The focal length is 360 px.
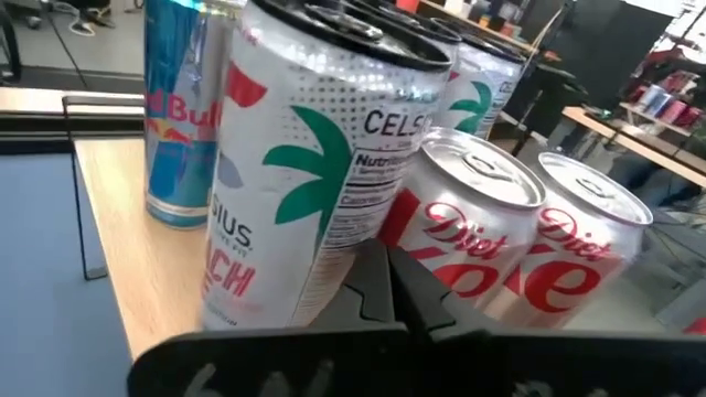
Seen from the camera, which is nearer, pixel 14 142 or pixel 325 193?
pixel 325 193

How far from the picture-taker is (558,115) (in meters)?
2.70

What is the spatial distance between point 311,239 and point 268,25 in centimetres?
5.7

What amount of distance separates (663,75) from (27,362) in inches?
132.11

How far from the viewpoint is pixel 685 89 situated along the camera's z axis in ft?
7.64

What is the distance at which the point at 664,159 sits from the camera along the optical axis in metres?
1.91

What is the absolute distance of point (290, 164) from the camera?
9.2 centimetres

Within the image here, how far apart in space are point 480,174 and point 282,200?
2.88 inches

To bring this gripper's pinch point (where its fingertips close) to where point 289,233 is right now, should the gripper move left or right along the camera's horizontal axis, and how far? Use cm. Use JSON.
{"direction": "left", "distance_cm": 3.0}

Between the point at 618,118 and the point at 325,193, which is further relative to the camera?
the point at 618,118

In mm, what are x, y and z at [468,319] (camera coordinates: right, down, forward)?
(20, 21, 63)

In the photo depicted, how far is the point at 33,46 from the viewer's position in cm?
230.0

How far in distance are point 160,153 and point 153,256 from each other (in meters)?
0.06

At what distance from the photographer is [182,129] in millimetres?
187

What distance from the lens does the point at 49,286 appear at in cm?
31.9

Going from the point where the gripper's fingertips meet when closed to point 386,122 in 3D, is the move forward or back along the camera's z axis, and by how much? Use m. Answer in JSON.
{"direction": "back", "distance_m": 0.021}

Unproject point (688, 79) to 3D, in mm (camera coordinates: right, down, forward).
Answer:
(2196, -797, 2336)

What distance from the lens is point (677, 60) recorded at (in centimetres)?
239.7

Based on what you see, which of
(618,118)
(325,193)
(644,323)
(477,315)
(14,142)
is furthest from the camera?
(618,118)

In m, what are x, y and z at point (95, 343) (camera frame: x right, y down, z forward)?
(-0.218, 0.119, 0.294)

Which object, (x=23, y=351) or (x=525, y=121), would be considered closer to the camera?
(x=23, y=351)

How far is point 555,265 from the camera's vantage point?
0.492 feet

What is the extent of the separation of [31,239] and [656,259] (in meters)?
3.09

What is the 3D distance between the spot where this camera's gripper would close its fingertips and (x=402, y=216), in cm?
2.1

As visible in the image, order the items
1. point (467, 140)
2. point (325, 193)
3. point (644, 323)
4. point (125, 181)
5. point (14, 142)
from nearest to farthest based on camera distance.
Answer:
point (325, 193) < point (467, 140) < point (125, 181) < point (14, 142) < point (644, 323)

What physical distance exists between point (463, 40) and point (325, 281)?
125mm

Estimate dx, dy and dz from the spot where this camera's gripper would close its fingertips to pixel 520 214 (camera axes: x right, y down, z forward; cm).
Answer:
(4.5, -1.4, 1.1)
